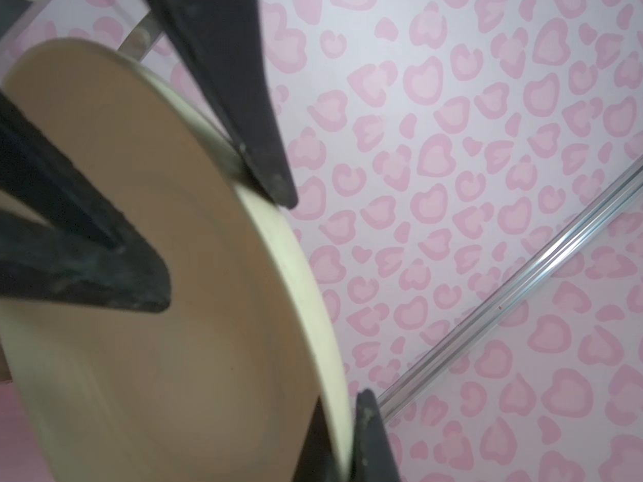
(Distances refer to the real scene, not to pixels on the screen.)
Judging from the image, how far is pixel <325, 372> from pixel <385, 376>? -> 70.2 centimetres.
Judging from the image, how far is pixel <403, 12> from pixel <307, 234>? -> 36.0 centimetres.
Judging from the image, how far is pixel <518, 140> from pixel <488, 145>? -> 6.0 centimetres.
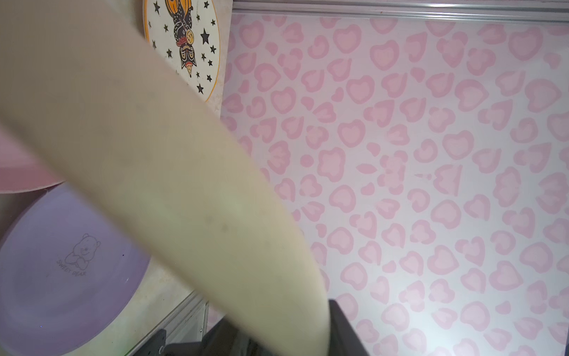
Judging from the image, how far is pixel <35, 296> from pixel <33, 221>? -> 7.9 centimetres.
Judging from the image, how far is pixel <472, 36> from pixel <512, 65>? -> 11.4 centimetres.
Judging from the image, how far is pixel <555, 323> from pixel <113, 316>? -> 95.8 centimetres.
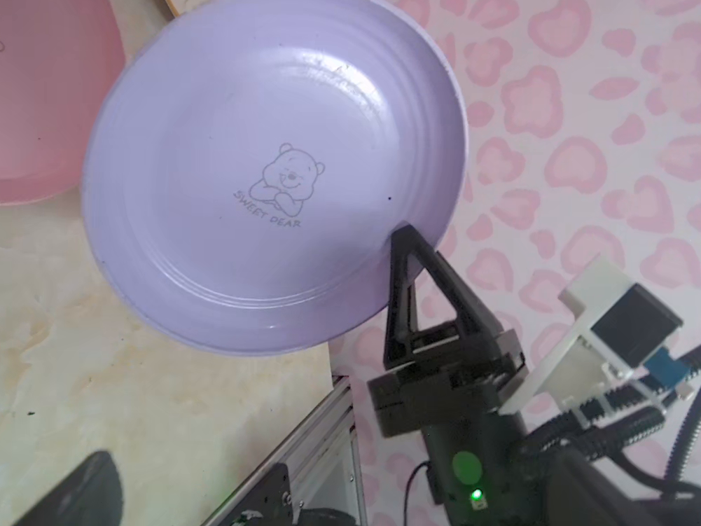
Judging from the image, how far is pixel <464, 434> from pixel <39, 130>? -> 32.5 centimetres.
Judging from the image, how far is pixel <82, 70> from pixel <526, 125>? -> 52.7 centimetres.
Judging from the image, how far is pixel <695, 33> from pixel <625, 293>? -> 48.9 centimetres.
